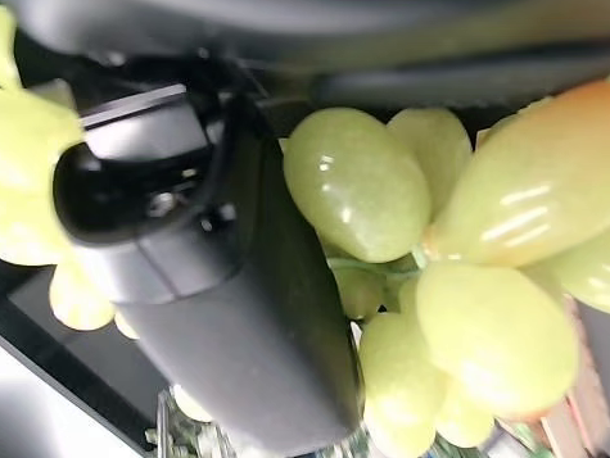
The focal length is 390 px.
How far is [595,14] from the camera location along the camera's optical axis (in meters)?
0.052

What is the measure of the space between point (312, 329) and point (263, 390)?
0.015 metres

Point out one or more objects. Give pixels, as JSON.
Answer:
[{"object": "grapes", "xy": [489, 244]}]

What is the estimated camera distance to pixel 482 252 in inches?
2.87

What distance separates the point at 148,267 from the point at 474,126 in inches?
2.76

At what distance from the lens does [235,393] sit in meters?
0.072

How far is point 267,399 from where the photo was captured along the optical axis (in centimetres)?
7.4

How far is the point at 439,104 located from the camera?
0.231 ft

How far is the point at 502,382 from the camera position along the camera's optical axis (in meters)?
0.067

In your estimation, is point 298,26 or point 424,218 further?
point 424,218

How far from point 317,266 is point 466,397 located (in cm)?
4.8

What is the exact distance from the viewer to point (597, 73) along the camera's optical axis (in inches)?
2.38

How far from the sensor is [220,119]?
63mm

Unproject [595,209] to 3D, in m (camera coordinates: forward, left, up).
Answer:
(0.063, -0.050, 0.003)

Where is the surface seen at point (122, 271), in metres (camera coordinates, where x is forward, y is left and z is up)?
(0.056, 0.025, -0.006)

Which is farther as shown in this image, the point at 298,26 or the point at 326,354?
the point at 326,354
